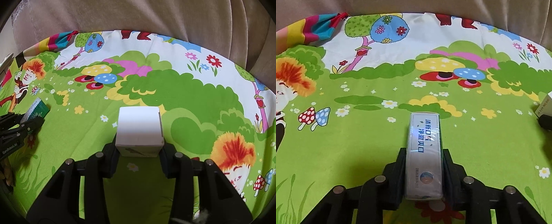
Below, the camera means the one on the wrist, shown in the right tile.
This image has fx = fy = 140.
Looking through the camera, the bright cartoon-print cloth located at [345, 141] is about 140 mm away.
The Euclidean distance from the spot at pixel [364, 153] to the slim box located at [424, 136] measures 66 mm.
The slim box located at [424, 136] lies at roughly 106 mm from the camera.
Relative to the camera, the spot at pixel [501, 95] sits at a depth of 184 mm.
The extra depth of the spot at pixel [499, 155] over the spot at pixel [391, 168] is 33 mm.
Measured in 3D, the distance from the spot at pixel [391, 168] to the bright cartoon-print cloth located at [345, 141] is 78 mm.
